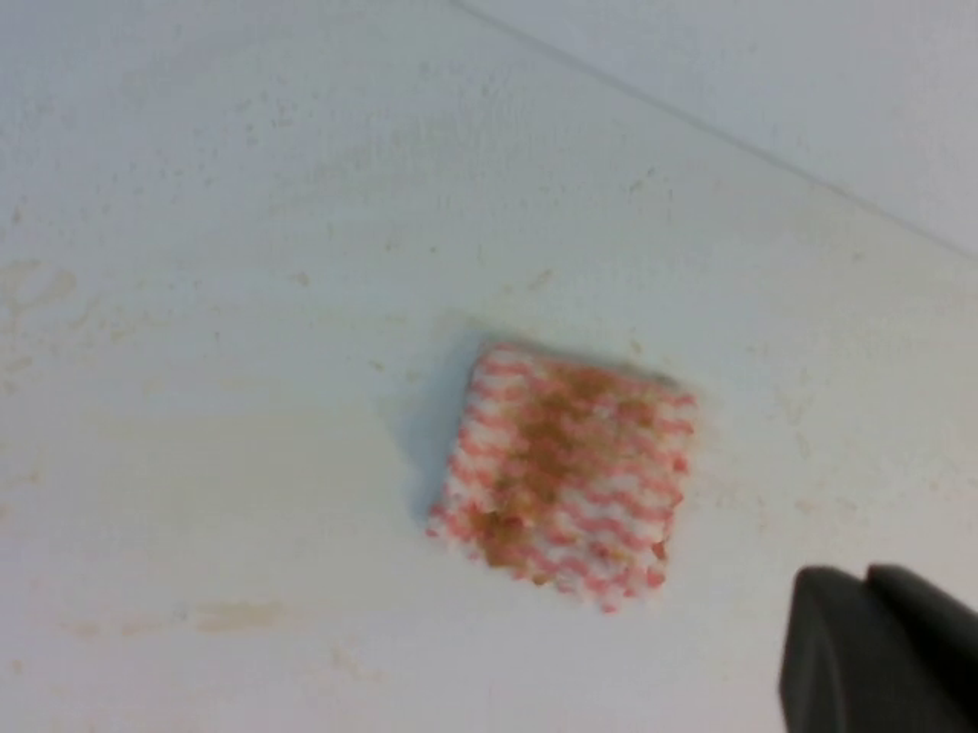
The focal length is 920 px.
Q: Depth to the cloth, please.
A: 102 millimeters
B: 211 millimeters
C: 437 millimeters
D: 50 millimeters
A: C
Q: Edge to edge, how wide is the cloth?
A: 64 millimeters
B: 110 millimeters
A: B
